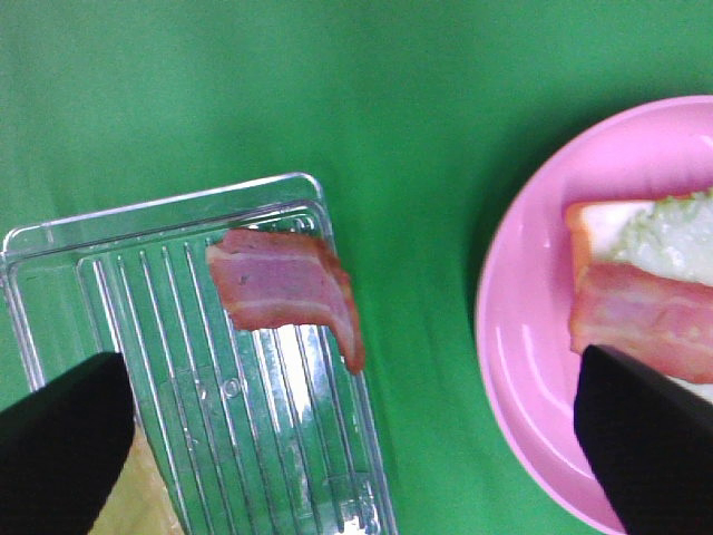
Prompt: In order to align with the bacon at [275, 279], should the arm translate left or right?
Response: Left

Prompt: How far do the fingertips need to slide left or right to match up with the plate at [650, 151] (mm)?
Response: Right 145 mm

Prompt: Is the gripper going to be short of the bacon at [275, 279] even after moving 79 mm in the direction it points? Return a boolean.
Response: True

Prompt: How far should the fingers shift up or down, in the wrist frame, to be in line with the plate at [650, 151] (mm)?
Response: Up 19 mm

